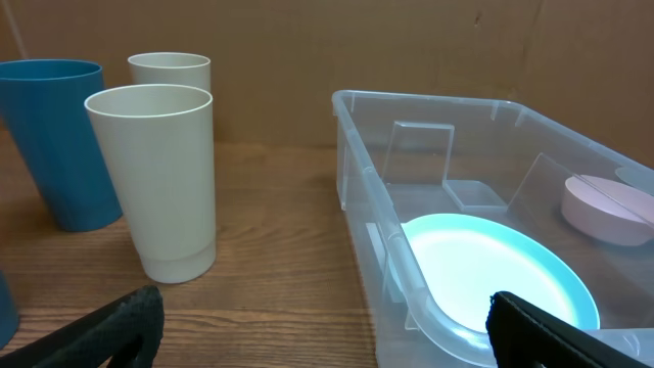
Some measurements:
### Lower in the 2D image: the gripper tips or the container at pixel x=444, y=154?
The gripper tips are lower in the 2D image.

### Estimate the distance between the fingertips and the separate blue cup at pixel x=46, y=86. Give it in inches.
12.7 in from the fingertips.

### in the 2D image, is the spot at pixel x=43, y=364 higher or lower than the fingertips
In the 2D image, the spot at pixel x=43, y=364 appears lower than the fingertips.

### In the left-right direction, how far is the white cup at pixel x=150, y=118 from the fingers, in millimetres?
Looks like 119 mm left.

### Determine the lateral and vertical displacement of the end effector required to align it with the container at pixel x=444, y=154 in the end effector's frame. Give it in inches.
Move 6.8 in right and 4.2 in down.

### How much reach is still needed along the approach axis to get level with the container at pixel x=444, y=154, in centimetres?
Around 39.5 cm to go.

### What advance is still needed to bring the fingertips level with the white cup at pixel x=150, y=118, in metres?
0.149 m in the pointing direction.

